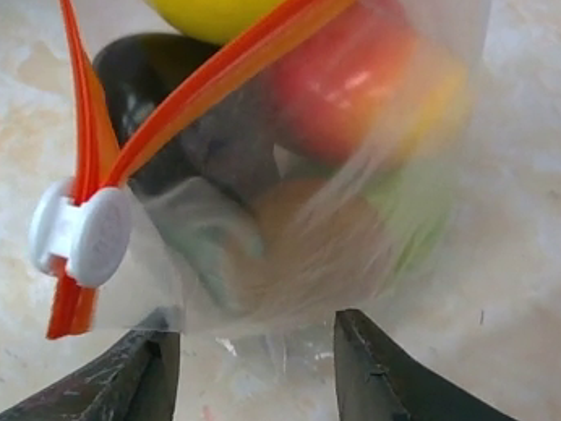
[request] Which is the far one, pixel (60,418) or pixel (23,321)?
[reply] pixel (23,321)
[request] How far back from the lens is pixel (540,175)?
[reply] 13.6 inches
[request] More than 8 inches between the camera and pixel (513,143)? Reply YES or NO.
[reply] YES
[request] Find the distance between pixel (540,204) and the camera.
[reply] 13.3 inches
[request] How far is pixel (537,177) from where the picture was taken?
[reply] 13.6 inches
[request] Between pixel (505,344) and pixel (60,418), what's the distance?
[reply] 10.4 inches
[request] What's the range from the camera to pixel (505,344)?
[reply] 12.0 inches
